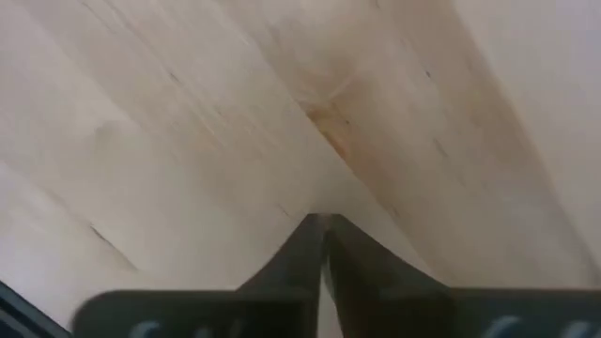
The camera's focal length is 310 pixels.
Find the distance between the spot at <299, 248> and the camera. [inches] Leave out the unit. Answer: 3.0
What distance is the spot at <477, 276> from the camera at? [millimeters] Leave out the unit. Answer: 111
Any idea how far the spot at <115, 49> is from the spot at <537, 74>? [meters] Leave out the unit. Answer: 0.128
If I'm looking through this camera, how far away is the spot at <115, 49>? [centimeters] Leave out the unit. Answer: 9.7
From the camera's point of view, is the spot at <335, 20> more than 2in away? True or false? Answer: true
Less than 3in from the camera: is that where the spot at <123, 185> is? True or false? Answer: false
